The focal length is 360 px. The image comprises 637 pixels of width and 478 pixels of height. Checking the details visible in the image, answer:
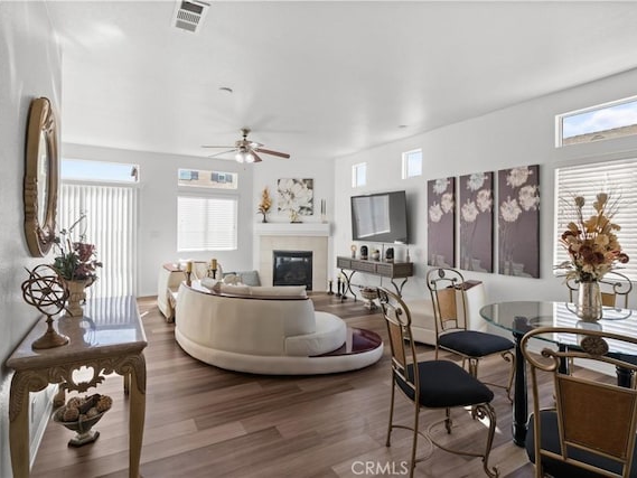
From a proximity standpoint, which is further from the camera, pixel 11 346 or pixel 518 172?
pixel 518 172

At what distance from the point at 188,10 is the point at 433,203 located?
390 cm

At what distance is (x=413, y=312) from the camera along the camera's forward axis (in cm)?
427

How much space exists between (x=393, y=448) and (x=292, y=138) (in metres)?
4.86

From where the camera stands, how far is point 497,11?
242cm

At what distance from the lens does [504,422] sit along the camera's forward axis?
98.2 inches

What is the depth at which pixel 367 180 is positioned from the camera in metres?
6.72

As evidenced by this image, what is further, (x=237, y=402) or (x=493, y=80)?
(x=493, y=80)

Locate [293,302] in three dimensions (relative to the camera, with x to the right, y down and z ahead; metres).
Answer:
(-0.22, 0.59, 3.33)

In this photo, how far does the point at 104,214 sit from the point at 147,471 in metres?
5.74

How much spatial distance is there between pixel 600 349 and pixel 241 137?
18.0 feet

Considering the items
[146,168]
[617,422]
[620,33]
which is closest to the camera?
[617,422]

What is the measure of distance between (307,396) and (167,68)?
323 centimetres

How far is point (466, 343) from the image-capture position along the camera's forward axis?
257 centimetres

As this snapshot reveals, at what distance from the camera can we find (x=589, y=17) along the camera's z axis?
2.46 m

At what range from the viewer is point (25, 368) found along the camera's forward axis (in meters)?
1.62

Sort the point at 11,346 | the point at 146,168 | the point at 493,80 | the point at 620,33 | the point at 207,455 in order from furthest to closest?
the point at 146,168
the point at 493,80
the point at 620,33
the point at 207,455
the point at 11,346

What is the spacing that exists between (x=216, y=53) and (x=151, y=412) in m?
2.93

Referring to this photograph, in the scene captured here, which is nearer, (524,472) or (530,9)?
(524,472)

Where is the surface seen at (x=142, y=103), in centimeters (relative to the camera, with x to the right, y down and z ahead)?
(-211, -163, 441)

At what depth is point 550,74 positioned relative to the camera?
10.9ft

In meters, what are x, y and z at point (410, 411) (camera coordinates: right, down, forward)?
(0.69, 1.30, 2.66)

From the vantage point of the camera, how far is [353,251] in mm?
6825
